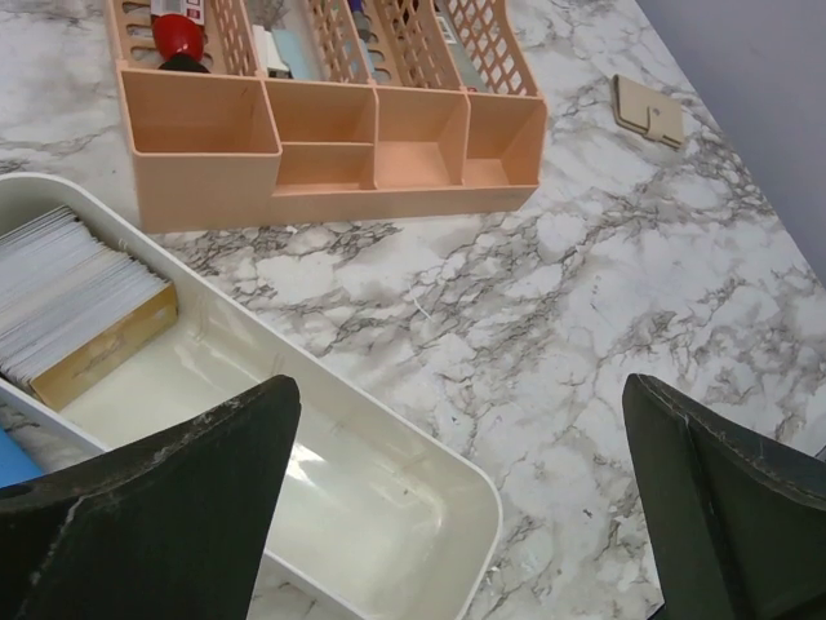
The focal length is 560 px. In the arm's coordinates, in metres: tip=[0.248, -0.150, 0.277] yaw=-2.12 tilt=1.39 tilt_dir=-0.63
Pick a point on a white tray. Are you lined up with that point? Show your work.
White tray: pixel (383, 530)
Going straight down, the gripper lands at: (303, 524)
Error right in the image ≈ 0.054 m
Error up in the image ≈ 0.000 m
Image right, in the arm's axes = (cos(yaw), sin(yaw)) = (cos(-2.12), sin(-2.12)) = (-0.522, -0.853)
Image up, in the arm's axes = (-sin(yaw), cos(yaw)) = (0.853, -0.522)
Move = error right · image right + error up · image up = 0.054 · (-0.522, -0.853) + 0.000 · (0.853, -0.522) = (-0.028, -0.046) m
New position = tip + move = (0.248, -0.150) + (-0.028, -0.046) = (0.220, -0.196) m
Length of the move = √((-0.028)² + (-0.046)²) = 0.054 m
Lined up (within 0.02 m)? 0.054 ≥ 0.02, so no
